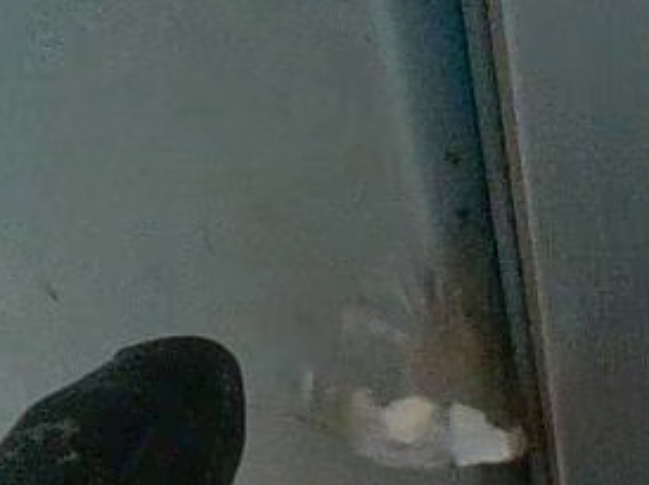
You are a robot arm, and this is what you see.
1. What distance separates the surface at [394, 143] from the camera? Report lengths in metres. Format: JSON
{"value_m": 0.101}
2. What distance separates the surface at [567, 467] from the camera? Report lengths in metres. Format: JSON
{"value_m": 0.103}
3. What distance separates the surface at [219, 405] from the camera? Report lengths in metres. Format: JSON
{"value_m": 0.103}
